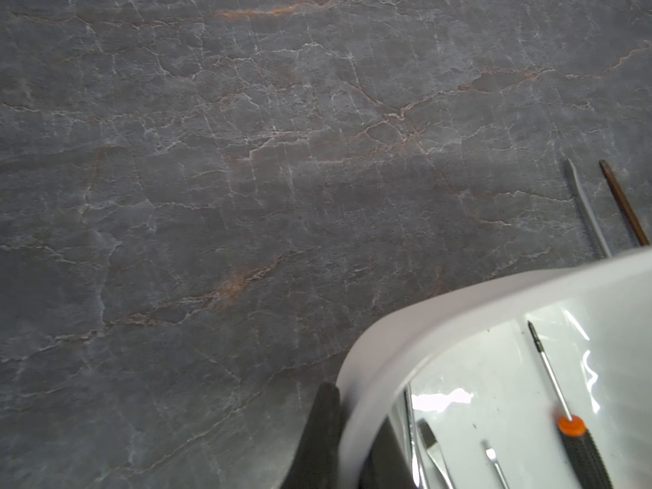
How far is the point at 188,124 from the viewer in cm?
16.6

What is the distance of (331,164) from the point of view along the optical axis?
174 millimetres

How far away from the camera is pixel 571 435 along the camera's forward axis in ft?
0.477

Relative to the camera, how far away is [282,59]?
0.600ft

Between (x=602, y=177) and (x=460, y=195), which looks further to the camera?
(x=602, y=177)

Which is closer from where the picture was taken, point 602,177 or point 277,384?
point 277,384

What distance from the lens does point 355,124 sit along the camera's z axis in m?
0.182

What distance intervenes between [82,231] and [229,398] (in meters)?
0.111

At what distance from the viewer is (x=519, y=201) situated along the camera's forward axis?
18.9cm

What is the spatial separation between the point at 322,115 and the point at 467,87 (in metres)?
0.116

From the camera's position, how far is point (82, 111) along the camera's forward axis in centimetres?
15.9

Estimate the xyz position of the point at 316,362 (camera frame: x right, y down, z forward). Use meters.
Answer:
(-0.005, 0.060, 0.151)

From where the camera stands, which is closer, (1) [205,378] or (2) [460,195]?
(1) [205,378]

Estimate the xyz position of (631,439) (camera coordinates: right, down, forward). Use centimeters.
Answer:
(17.6, 10.5, 15.0)

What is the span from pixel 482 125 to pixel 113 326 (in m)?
0.258

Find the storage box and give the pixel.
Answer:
[411,325]

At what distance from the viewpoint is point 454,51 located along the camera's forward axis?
20.6cm

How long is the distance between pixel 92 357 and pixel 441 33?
0.973ft
